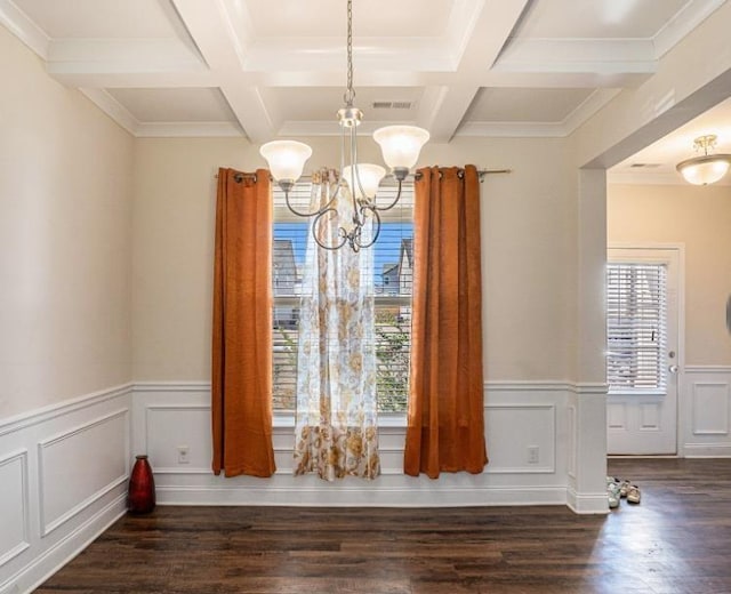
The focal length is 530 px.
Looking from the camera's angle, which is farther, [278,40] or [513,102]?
[513,102]

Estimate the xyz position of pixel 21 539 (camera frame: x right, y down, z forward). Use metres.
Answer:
(-1.69, 1.19, 2.60)

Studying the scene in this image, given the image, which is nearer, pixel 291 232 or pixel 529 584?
pixel 529 584

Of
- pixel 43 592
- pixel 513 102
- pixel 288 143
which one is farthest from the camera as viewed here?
pixel 513 102

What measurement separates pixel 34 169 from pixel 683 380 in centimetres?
574

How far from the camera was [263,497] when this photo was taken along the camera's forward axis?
384cm

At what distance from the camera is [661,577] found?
283 centimetres

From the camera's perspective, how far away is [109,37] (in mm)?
2709

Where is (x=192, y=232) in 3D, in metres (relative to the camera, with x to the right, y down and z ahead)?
(-1.27, -0.47, 3.87)

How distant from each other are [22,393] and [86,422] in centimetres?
65

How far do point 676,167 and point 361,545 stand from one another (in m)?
3.85

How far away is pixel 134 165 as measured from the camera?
12.7 ft

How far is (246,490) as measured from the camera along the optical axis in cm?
384

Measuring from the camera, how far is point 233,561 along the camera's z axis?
2.99 m

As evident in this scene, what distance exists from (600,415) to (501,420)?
68 centimetres

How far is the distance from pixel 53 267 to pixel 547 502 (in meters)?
3.59

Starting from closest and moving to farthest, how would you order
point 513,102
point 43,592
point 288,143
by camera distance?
point 288,143
point 43,592
point 513,102

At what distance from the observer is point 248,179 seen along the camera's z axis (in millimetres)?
3805

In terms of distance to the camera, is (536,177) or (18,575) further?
(536,177)

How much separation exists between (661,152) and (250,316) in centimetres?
363

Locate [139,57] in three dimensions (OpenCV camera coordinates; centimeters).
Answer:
(-118, -125, 276)

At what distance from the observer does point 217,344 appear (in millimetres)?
3730

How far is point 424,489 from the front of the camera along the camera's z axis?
3.85m
